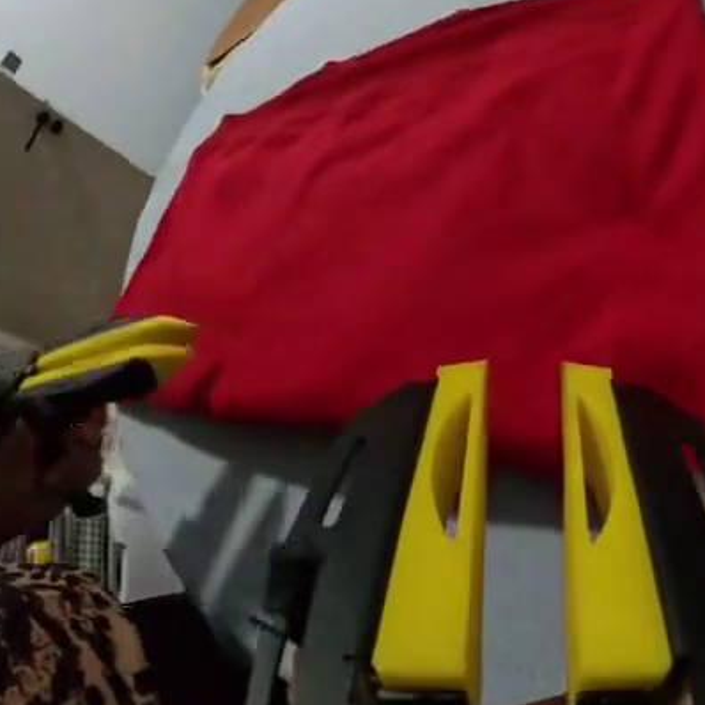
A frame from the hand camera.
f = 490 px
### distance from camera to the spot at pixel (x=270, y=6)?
About 70.8 in.

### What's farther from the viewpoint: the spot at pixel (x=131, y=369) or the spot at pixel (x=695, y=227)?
The spot at pixel (x=131, y=369).

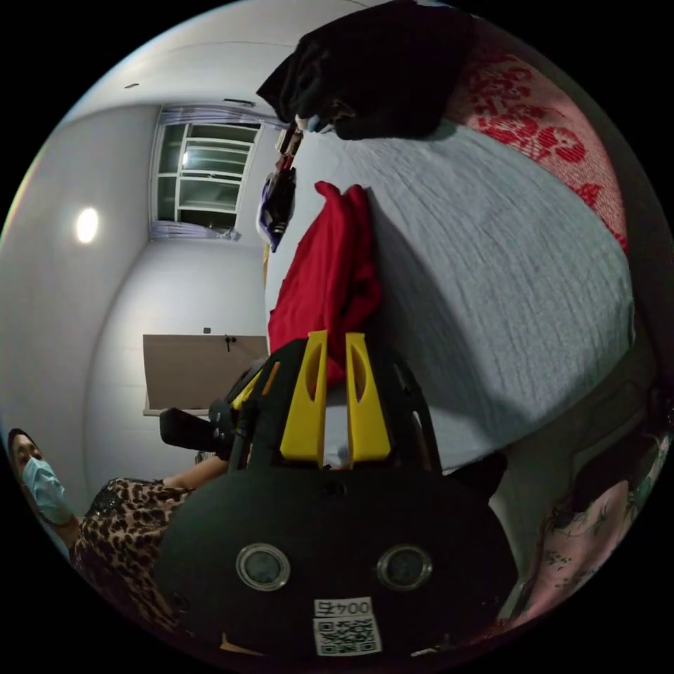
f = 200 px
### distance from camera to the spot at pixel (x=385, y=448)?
About 2.4 in.

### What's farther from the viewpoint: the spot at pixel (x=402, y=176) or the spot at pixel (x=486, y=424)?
The spot at pixel (x=402, y=176).

